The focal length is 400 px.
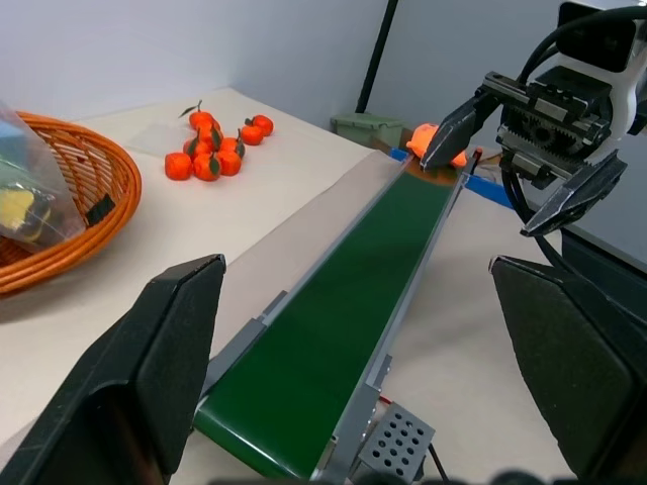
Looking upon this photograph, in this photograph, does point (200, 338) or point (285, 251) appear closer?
point (200, 338)

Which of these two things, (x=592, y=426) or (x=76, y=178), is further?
(x=76, y=178)

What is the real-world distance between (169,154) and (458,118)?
0.440 meters

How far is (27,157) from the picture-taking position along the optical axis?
1.113 ft

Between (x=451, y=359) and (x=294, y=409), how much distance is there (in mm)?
210

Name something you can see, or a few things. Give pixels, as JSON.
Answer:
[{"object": "toy", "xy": [429, 134]}]

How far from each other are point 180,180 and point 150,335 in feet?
1.729

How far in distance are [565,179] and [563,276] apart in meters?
0.180

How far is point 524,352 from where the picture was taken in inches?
3.49

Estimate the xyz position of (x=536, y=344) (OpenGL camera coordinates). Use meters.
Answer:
(0.045, -0.021, -0.084)

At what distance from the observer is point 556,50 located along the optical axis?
229 millimetres

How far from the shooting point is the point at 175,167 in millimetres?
542

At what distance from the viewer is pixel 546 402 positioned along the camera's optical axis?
8.0 cm

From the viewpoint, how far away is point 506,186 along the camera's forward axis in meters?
0.262

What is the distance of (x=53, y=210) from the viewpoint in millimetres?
333

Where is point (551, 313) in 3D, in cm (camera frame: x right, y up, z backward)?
(4.5, -1.4, -7.8)

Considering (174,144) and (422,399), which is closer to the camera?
(422,399)

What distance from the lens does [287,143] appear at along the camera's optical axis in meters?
0.749
